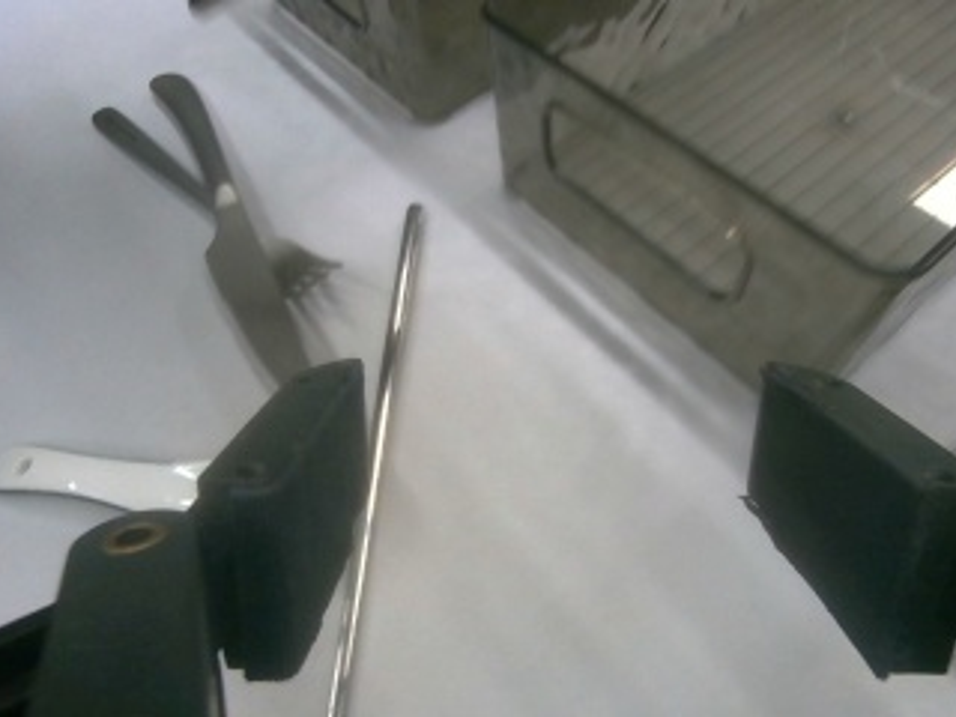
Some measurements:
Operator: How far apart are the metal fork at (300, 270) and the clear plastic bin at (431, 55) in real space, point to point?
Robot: 10.3 centimetres
